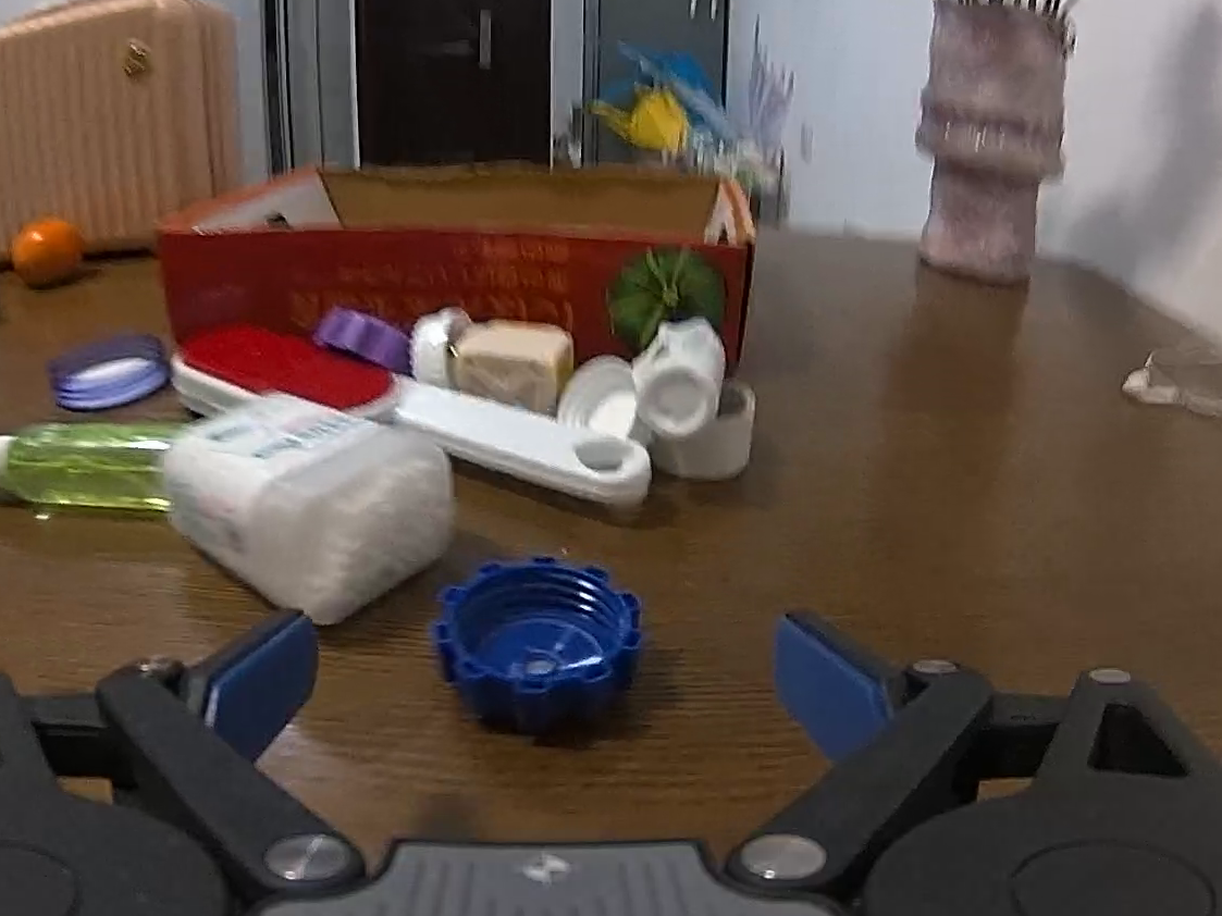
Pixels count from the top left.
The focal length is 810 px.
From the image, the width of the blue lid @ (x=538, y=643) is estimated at 2.0 inches.
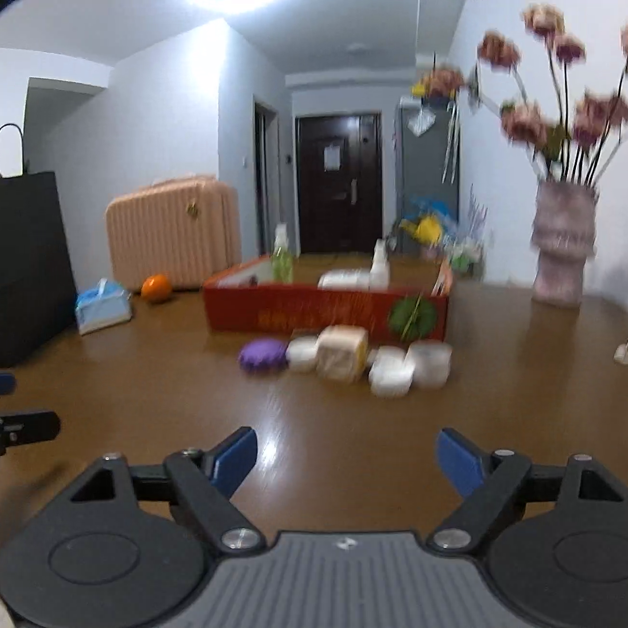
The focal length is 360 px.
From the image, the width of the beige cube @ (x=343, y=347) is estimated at 2.0 inches.
